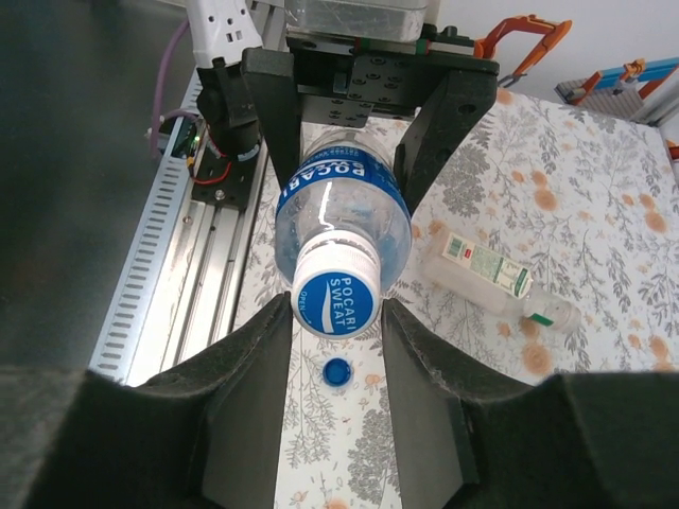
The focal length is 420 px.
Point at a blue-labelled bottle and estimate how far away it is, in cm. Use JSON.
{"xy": [342, 207], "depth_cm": 16.6}
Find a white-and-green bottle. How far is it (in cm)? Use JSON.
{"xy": [493, 278], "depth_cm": 49.8}
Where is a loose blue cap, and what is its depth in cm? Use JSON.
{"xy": [336, 371], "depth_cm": 46.7}
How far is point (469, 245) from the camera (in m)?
0.508
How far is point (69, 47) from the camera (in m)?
0.591
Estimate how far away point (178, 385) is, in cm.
7.0
